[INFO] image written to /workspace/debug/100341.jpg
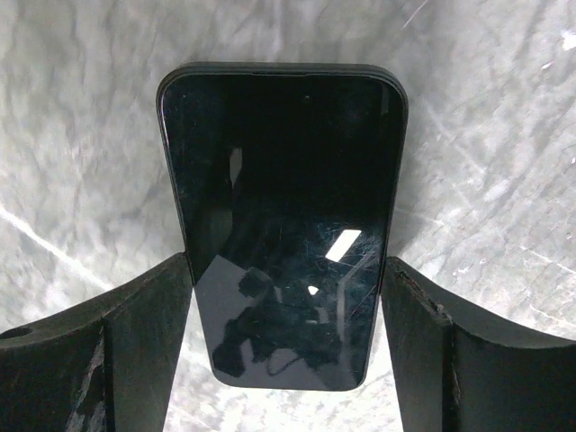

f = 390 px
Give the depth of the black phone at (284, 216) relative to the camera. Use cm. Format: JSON {"estimate_cm": 13.3}
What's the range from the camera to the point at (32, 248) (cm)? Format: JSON {"estimate_cm": 15.4}
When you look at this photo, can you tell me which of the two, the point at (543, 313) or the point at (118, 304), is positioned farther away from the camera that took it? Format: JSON {"estimate": "point at (543, 313)"}
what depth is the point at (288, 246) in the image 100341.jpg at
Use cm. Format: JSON {"estimate_cm": 14.0}
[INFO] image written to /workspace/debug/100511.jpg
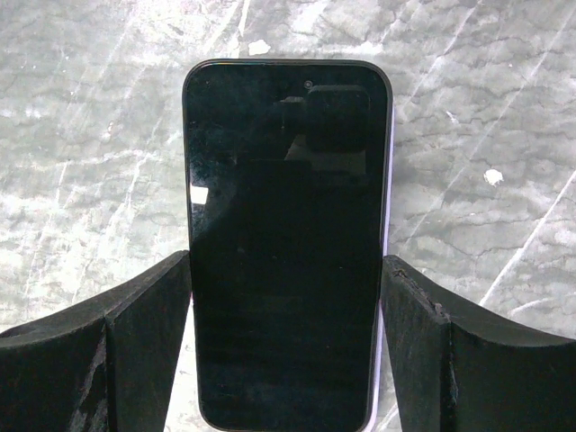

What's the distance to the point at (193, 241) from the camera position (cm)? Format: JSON {"estimate_cm": 14.5}
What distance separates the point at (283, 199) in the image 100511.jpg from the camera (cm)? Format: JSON {"estimate_cm": 13.7}
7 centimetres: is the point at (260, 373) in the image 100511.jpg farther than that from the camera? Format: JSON {"estimate": true}
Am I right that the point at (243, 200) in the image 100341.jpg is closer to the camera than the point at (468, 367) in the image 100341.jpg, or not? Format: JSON {"estimate": false}
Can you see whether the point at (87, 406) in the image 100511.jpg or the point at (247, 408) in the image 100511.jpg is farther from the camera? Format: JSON {"estimate": "point at (247, 408) in the image 100511.jpg"}
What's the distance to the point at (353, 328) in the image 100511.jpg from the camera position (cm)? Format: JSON {"estimate_cm": 14.6}
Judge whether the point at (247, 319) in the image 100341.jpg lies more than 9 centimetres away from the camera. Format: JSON {"estimate": true}
